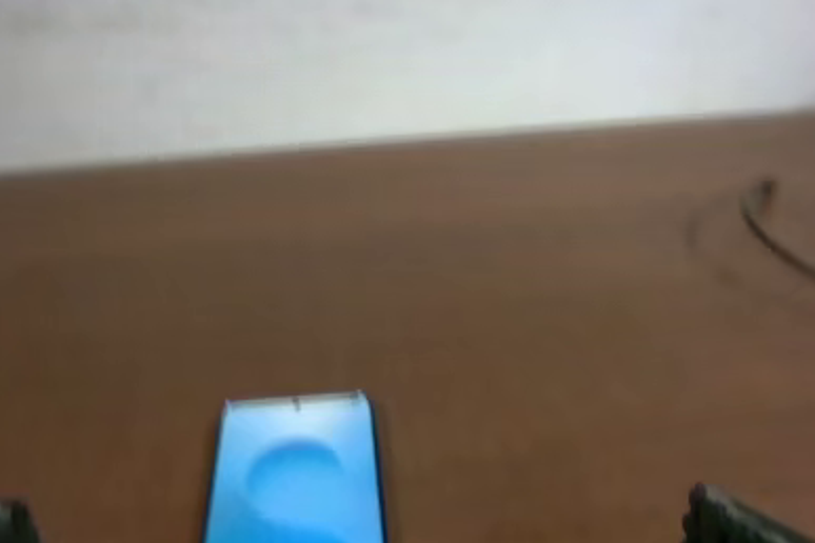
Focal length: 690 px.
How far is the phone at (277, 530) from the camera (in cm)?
28.9
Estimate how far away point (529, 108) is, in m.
0.624
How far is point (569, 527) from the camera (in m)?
0.284
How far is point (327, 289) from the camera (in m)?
0.431
